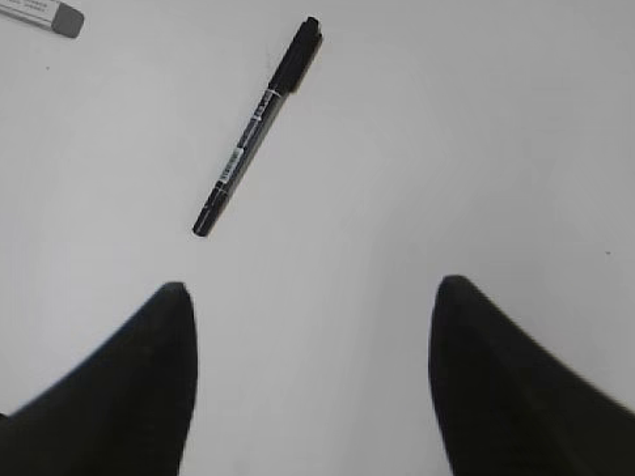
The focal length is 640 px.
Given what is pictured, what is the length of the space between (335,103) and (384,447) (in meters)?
0.195

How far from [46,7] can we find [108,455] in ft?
1.095

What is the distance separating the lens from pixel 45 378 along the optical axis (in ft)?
1.149

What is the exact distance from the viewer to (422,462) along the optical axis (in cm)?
36.4

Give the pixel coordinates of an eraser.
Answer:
(17, 1)

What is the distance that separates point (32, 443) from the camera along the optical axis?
0.237 feet

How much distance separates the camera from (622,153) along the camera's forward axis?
381 millimetres

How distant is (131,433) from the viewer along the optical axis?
0.084 meters

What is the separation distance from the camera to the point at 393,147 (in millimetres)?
370

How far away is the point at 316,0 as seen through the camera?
36.9 cm

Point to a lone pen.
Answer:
(255, 126)

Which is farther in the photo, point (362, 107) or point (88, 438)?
point (362, 107)

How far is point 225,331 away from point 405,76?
0.179 m

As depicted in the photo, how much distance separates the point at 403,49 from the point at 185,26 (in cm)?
12.7

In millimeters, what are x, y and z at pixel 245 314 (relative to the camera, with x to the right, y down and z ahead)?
(-40, 42, 359)

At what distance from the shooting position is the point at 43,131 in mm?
354

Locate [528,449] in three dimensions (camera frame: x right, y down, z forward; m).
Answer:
(0.025, 0.025, 0.078)
